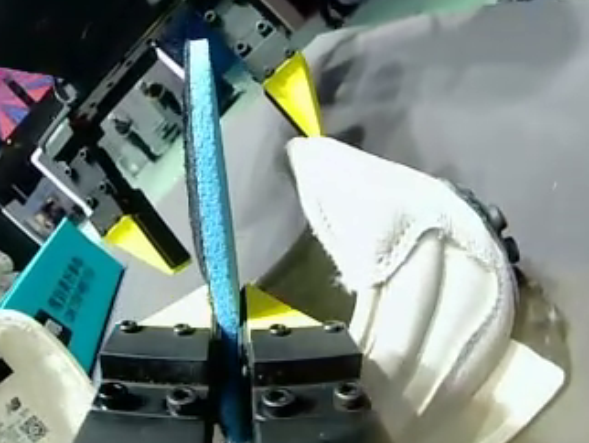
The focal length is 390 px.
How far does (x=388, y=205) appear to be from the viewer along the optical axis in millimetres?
96

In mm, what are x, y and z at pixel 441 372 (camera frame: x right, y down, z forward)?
(39, 41, 93)

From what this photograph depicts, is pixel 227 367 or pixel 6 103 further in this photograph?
pixel 6 103

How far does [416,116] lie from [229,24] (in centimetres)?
20.2

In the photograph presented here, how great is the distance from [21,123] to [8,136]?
0.28 m

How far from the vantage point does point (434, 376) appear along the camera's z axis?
0.303ft

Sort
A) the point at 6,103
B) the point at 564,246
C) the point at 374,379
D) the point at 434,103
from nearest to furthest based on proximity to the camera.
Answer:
the point at 374,379
the point at 564,246
the point at 434,103
the point at 6,103

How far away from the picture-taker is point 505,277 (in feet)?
0.34

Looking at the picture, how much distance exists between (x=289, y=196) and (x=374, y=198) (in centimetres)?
28.7

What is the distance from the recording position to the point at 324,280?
26.0 centimetres

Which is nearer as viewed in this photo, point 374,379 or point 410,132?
point 374,379

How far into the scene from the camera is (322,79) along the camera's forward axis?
54.7cm

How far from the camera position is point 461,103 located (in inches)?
10.30

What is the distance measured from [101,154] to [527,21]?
32.7 cm

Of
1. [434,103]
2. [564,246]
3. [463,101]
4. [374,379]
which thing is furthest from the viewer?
[434,103]

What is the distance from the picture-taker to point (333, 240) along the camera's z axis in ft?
0.31

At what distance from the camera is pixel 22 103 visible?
4.28m

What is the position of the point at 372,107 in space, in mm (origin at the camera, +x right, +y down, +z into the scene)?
(80, -112, 373)

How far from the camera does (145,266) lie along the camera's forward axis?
581 mm

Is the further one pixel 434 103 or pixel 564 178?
pixel 434 103

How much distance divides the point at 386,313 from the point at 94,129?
16.8 centimetres

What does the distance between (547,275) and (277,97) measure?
139mm

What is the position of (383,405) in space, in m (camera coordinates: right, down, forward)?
(0.023, 0.048, 0.090)
